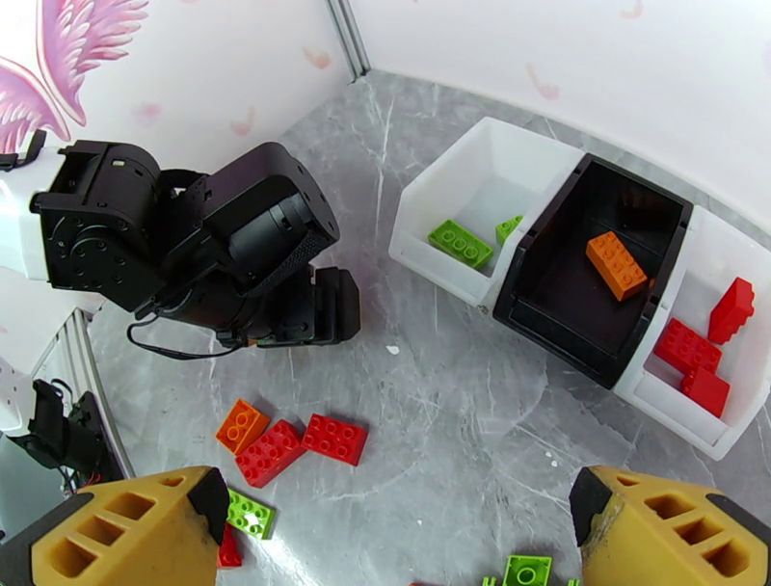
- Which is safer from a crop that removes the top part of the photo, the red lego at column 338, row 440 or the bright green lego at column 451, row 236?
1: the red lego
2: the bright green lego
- 1
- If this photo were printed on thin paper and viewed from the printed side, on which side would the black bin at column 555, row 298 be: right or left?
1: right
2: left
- 1
